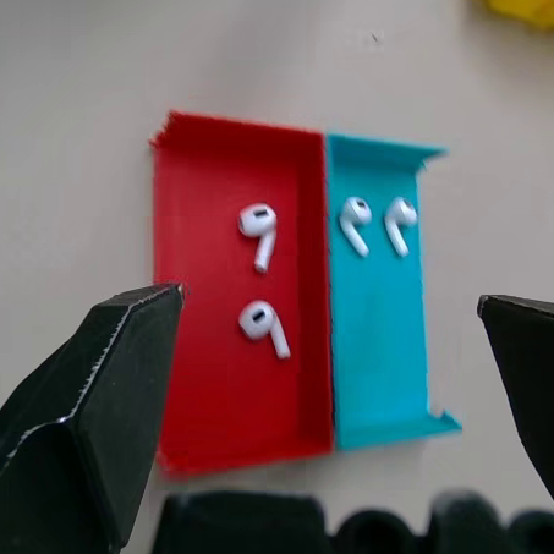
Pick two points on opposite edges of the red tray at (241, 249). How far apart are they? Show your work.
Real size ≈ 14.5 cm
Edge pixels: (239, 121), (245, 465)
Apparent size = sqrt((245 - 239)^2 + (465 - 121)^2) = 344 px
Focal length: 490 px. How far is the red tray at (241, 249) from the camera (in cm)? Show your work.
Distance from the camera = focal length * real size / apparent size = 490 * 14.5 / 344 = 20.7 cm
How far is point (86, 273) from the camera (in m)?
0.208
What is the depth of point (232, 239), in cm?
23.0
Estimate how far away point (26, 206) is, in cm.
20.2
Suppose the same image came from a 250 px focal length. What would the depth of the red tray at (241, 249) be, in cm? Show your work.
Distance from the camera = focal length * real size / apparent size = 250 * 14.5 / 344 = 10.5 cm
